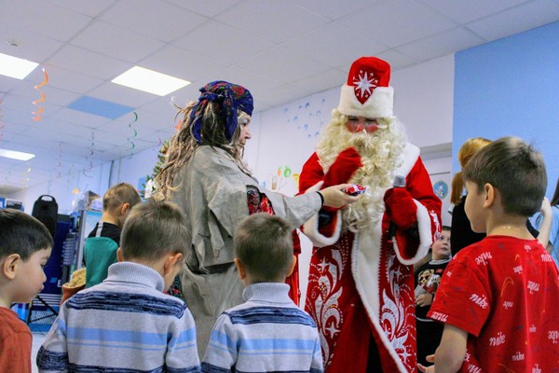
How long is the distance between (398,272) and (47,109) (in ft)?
20.5

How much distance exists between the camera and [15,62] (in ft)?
17.4

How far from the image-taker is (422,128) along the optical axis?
4520mm

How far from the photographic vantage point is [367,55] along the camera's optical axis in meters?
4.59

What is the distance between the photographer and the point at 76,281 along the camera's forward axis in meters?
2.93

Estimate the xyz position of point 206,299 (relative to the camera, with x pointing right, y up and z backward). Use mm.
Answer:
(-224, -347, -1604)

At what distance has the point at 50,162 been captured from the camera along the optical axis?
10516 mm

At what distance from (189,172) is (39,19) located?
3283 mm

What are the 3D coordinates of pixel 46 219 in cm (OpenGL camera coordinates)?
(-246, -35, -552)

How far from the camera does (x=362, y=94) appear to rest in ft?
6.66

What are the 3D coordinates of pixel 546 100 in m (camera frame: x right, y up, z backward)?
(1.89, 0.61, -3.71)

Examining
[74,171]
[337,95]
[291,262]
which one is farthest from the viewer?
[74,171]

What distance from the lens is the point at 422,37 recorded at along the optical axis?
163 inches

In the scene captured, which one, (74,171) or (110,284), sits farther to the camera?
(74,171)

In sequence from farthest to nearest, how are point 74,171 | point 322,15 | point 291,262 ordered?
point 74,171, point 322,15, point 291,262

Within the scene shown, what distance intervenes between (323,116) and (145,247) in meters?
4.29

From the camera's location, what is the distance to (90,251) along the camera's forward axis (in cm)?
271

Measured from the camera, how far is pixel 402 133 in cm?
203

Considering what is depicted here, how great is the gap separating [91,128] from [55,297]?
2668 millimetres

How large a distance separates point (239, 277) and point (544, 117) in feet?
9.83

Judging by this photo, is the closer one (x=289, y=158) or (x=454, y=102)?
(x=454, y=102)

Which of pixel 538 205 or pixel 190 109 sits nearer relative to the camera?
pixel 538 205

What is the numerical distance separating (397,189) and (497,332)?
0.68 metres
